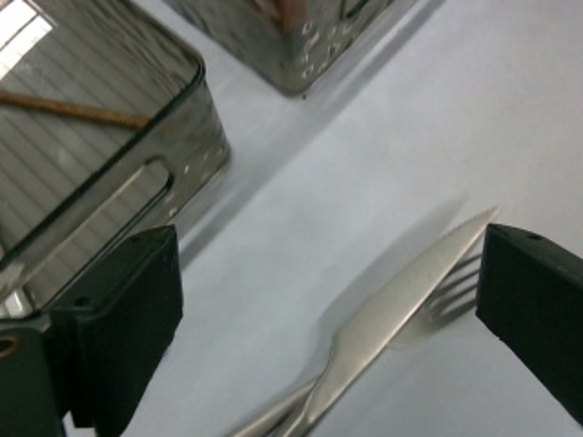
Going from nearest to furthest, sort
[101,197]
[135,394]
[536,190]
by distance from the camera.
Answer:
[135,394], [101,197], [536,190]

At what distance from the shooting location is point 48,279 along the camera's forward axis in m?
0.188

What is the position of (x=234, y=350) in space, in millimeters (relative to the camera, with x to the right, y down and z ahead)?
(-28, 64, 191)

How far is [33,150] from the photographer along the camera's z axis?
0.215 metres

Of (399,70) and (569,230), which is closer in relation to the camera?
(569,230)

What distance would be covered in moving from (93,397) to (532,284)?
0.281 feet

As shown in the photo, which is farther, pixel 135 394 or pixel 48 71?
pixel 48 71

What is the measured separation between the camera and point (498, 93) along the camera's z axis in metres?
0.219

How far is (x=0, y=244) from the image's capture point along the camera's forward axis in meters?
0.200

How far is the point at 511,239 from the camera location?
0.086 metres

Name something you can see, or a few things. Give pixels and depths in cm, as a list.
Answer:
- knife [396, 304]: 17.8 cm

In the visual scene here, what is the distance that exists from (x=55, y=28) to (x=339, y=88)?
0.559 ft

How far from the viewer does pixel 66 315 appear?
64 millimetres

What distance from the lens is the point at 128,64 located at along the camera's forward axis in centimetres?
22.5

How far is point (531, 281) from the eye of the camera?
81 millimetres

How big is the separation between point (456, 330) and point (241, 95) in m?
0.167

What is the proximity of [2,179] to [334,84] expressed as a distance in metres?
0.186

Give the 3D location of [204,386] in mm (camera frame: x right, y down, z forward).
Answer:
(-41, 80, 187)
